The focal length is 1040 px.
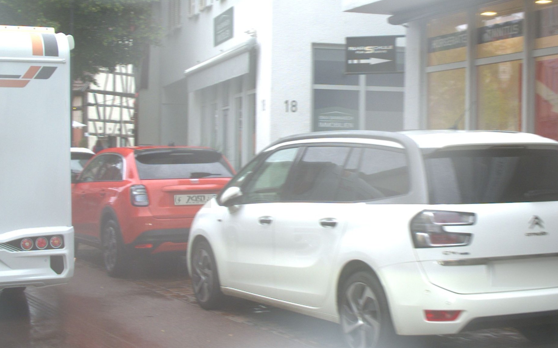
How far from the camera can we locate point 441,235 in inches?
265

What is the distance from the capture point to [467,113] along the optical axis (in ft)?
45.5

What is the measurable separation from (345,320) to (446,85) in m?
6.78

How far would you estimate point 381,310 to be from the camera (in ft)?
23.3

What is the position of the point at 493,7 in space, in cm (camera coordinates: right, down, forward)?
(251, -195, 1221)

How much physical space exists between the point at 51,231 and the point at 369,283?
10.8 feet

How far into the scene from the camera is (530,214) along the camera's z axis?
271 inches

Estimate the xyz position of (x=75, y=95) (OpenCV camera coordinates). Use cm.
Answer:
(-181, -70, 924)

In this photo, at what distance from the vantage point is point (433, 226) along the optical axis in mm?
6764

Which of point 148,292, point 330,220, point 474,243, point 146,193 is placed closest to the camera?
point 474,243

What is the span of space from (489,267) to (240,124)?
13825 mm

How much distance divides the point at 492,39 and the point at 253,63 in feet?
21.7

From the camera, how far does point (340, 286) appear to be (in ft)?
24.8

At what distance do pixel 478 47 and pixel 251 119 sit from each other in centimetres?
746

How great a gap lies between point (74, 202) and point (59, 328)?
44.0 inches

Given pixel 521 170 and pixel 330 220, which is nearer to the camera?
pixel 521 170

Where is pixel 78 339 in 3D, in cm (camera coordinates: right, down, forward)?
(-173, 143, 899)

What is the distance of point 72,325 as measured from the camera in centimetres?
911

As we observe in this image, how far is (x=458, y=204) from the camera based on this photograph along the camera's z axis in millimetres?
6845

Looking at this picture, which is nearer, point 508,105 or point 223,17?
point 508,105

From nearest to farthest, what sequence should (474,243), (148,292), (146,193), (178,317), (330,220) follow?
1. (474,243)
2. (330,220)
3. (178,317)
4. (148,292)
5. (146,193)

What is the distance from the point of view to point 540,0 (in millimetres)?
11378

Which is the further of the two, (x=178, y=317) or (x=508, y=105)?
(x=508, y=105)
